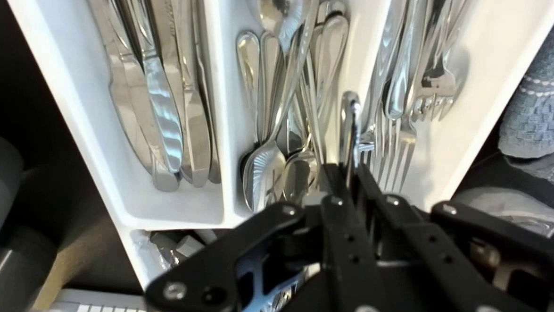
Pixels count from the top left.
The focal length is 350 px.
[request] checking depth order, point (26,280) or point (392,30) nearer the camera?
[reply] Point (392,30), it seems.
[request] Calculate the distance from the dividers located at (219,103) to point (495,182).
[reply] Around 24.8 cm, point to point.
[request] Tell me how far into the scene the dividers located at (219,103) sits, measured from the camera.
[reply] The dividers located at (219,103) sits about 22.9 cm away.
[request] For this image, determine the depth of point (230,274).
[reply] It's 9.1 cm away.
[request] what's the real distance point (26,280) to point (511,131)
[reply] roughly 46.4 cm
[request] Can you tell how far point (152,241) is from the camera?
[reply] About 33.8 cm.
